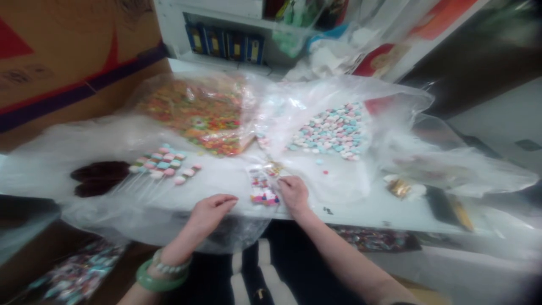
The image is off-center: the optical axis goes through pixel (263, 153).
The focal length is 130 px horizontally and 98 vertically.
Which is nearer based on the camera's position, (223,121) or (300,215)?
(300,215)

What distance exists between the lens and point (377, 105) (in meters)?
0.56

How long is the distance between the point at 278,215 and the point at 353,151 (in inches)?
18.25

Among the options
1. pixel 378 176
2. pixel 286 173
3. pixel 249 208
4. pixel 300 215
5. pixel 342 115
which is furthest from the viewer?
pixel 342 115

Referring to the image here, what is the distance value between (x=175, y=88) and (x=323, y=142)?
27.32 inches

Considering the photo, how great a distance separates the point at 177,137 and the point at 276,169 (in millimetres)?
379

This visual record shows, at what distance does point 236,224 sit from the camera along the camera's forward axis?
33.1cm

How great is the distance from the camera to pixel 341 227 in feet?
1.97

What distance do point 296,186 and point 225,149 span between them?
28.6 centimetres

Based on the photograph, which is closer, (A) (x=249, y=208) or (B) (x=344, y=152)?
(A) (x=249, y=208)

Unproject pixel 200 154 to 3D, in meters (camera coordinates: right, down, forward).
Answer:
(-0.219, 0.003, 0.467)

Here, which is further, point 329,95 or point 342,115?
point 342,115

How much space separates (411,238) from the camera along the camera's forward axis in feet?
2.09

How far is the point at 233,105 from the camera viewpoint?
1.992ft

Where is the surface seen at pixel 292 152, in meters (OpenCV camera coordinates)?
(0.114, -0.009, 0.528)

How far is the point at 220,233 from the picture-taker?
1.038 ft

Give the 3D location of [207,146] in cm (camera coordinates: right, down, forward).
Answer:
(-19.3, -3.7, 46.9)

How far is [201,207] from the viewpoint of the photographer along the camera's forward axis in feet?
0.85

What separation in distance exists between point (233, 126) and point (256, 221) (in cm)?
43.4

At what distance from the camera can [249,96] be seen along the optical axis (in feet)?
1.86

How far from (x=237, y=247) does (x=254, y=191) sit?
0.17m

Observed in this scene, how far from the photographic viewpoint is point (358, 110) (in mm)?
598

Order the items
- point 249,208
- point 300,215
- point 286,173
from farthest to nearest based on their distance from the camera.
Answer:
point 286,173 > point 249,208 > point 300,215
